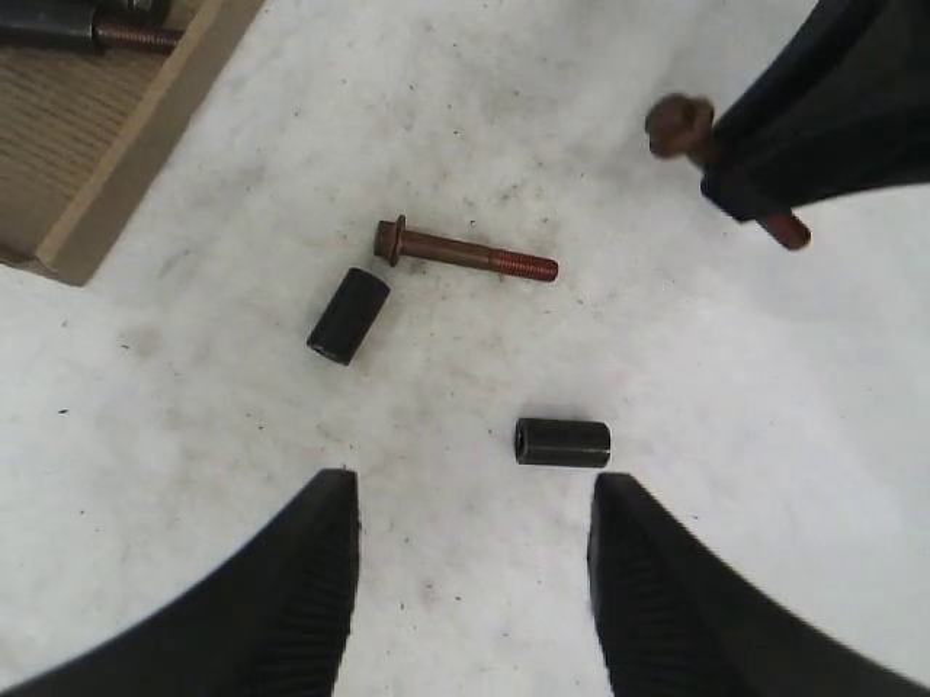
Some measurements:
How long does the sleeve located at <561, 439> measure from end to end?
(A) 1.7 centimetres
(B) 0.4 centimetres
(C) 0.9 centimetres
(D) 3.5 centimetres
-> (D) 3.5 centimetres
What's the sleeve located at <561, 439>'s width (cm)?
-> 1.7 centimetres
